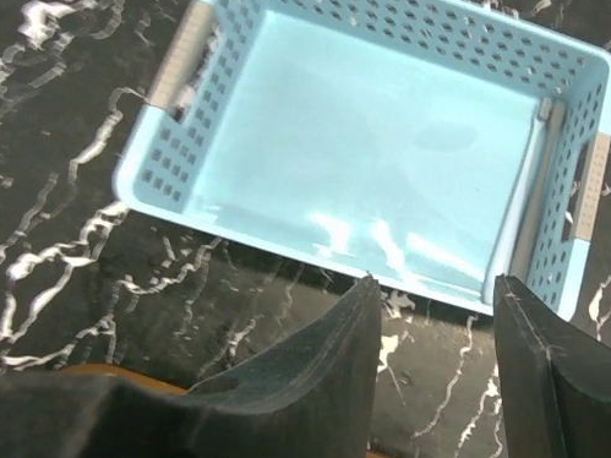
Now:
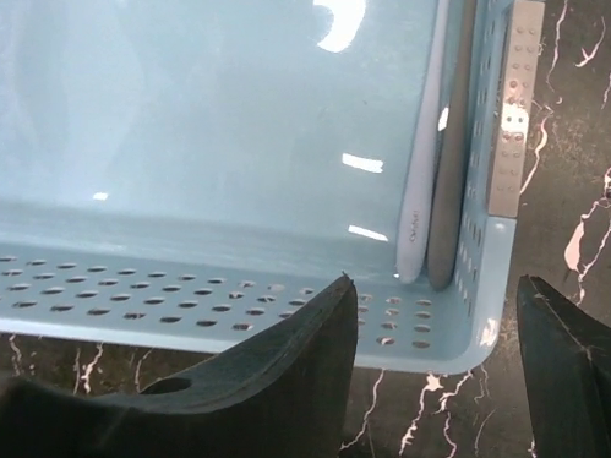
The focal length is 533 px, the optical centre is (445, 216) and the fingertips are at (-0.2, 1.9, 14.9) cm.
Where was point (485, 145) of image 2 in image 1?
[562, 210]
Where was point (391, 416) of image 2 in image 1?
[457, 413]
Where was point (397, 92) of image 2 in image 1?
[498, 185]
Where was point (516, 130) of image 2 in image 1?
[594, 195]
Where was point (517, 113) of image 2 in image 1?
[593, 187]
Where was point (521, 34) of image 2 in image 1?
[599, 151]
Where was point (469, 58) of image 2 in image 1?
[545, 174]
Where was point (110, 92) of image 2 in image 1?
[320, 148]
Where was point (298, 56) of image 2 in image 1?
[440, 157]
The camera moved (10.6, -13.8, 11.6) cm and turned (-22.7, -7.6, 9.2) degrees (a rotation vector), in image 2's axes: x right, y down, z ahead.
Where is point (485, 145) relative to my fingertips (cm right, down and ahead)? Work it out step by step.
Match in image 1: (562, 210)
Lens distortion: small
Corrected for the turn = (562, 210) rotated by (22.7, 7.6, -9.2) degrees = (634, -47)
Disparity in y = -47 - 145 = -192 px
Pixels from centre = -47 - 216 = -263 px
Depth = (focal length * move down - pixels from centre * move ahead) / disparity = (533 * (-13.8) - (-263) * 11.6) / (-192) = (-7355.4 - (-3050.8)) / (-192) = -4304.6 / (-192) = 22.4 cm
Right of the camera = (x - centre x) * depth / focal length = (485 - 445) * 22.4 / 533 = 1.7 cm
Down from the camera = (y - centre y) * depth / focal length = (145 - 216) * 22.4 / 533 = -3.0 cm
Offset = (right, down, depth) - fingertips = (1.7, -3.0, 22.4) - (-0.2, 1.9, 14.9) = (1.9, -4.9, 7.5) cm
Is that point where the fingertips would close? no
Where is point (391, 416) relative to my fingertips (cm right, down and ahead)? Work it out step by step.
Match in image 1: (457, 413)
Lens distortion: small
Corrected for the turn = (457, 413) rotated by (22.7, 7.6, -9.2) degrees = (540, 185)
Disparity in y = 185 - 416 = -231 px
Pixels from centre = 185 - 216 = -31 px
Depth = (focal length * move down - pixels from centre * move ahead) / disparity = (533 * (-13.8) - (-31) * 11.6) / (-231) = (-7355.4 - (-359.6)) / (-231) = -6995.8 / (-231) = 30.3 cm
Right of the camera = (x - centre x) * depth / focal length = (391 - 445) * 30.3 / 533 = -3.1 cm
Down from the camera = (y - centre y) * depth / focal length = (416 - 216) * 30.3 / 533 = 11.4 cm
Offset = (right, down, depth) - fingertips = (-3.1, 11.4, 30.3) - (-0.2, 1.9, 14.9) = (-2.9, 9.5, 15.4) cm
Is that point where the fingertips would close? no
